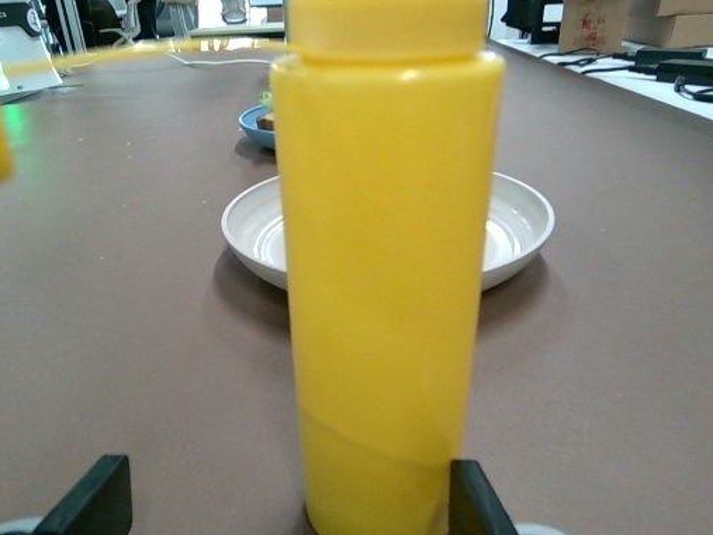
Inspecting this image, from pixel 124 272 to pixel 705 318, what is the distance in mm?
316

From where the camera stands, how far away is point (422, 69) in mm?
89

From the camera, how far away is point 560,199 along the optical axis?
0.419 m

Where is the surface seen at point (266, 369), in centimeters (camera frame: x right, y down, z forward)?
(-4.0, 4.5, 23.8)

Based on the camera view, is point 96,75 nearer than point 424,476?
No

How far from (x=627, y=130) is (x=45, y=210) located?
0.576 meters

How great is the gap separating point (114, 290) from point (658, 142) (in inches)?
20.56

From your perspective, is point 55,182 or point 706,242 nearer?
point 706,242

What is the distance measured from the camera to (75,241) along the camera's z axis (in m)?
0.370

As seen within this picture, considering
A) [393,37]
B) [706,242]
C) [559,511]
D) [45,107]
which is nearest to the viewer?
[393,37]

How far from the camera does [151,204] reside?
429 millimetres

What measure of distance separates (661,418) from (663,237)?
0.181 m

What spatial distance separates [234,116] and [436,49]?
674 mm

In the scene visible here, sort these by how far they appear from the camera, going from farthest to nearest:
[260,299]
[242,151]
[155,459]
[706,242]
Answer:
[242,151] → [706,242] → [260,299] → [155,459]

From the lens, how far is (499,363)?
24.0 cm

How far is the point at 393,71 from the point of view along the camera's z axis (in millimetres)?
90

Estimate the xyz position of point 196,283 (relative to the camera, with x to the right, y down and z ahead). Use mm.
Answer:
(-93, 9, 311)

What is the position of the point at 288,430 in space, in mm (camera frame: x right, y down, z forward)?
(-26, 62, 205)

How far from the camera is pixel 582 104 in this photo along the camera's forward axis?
2.366 feet

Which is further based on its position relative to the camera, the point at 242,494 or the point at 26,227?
the point at 26,227

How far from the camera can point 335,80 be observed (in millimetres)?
92

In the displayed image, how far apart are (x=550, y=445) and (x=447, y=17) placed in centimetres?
16.0

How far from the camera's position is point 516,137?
1.921 feet
